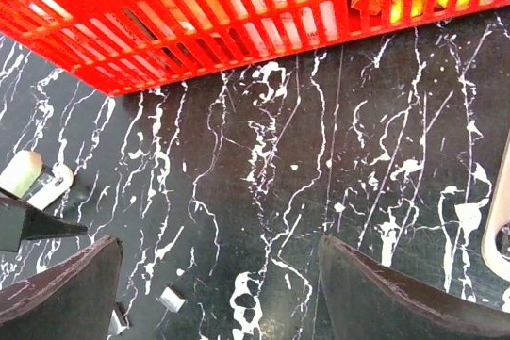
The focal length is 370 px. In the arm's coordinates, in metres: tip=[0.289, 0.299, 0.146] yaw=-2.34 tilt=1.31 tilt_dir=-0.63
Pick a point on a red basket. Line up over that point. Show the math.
Red basket: pixel (128, 31)
Going straight down, the gripper lands at: (307, 294)
Error right in the image ≈ -0.101 m
Error up in the image ≈ 0.203 m
Image right, in the arm's axes = (cos(yaw), sin(yaw)) = (cos(-2.34), sin(-2.34)) = (-0.696, -0.718)
Image up, in the arm's axes = (-sin(yaw), cos(yaw)) = (0.718, -0.696)
Move = error right × image right + error up × image up = -0.101 × (-0.696, -0.718) + 0.203 × (0.718, -0.696) = (0.216, -0.069) m
Target = tip + move = (0.289, 0.299) + (0.216, -0.069) = (0.505, 0.230) m
Distance to move = √(0.216² + (-0.069)²) = 0.227 m
Lined up to begin with (within 0.02 m)? 0.227 ≥ 0.02, so no
